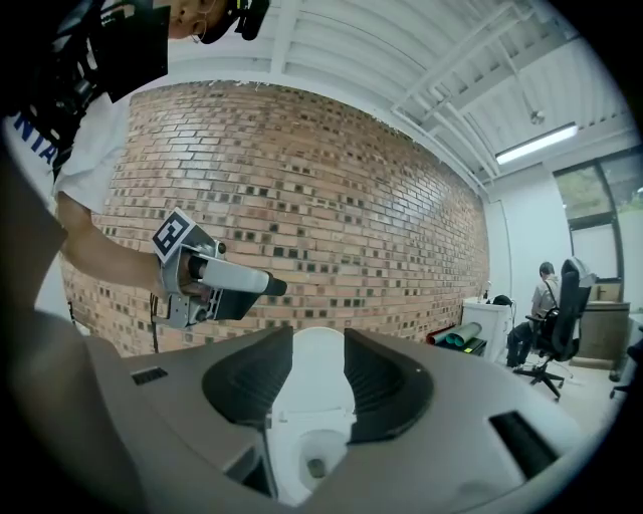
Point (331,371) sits 56.4 cm from the camera.
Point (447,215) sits 125.9 cm from the camera.
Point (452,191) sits 137.4 cm from the camera.
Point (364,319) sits 86.0 cm from the camera.
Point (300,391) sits 52.0 cm from the camera.
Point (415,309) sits 100.2 cm from the camera.
